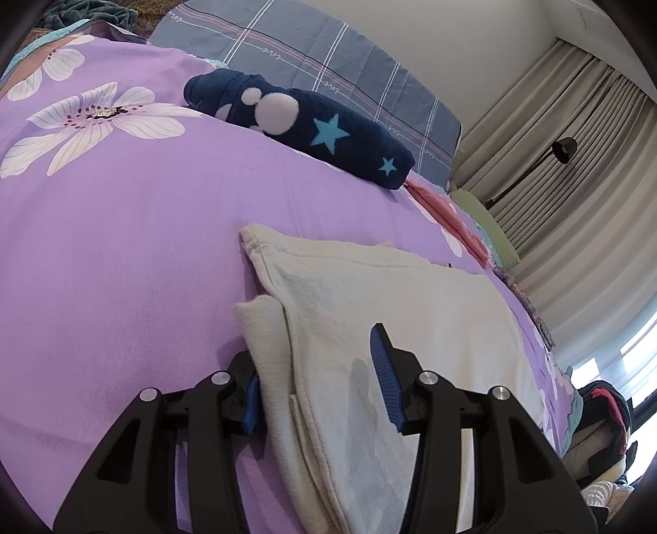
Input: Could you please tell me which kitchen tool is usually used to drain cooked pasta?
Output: A colander
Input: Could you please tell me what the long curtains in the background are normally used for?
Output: Covering a window
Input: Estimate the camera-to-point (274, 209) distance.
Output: Looks like 0.177 m.
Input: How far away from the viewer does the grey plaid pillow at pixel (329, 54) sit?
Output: 0.689 m, roughly.
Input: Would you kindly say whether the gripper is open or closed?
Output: Open
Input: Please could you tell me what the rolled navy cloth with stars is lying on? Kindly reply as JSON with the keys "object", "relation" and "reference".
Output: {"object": "rolled navy cloth with stars", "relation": "on", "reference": "purple floral bedspread"}
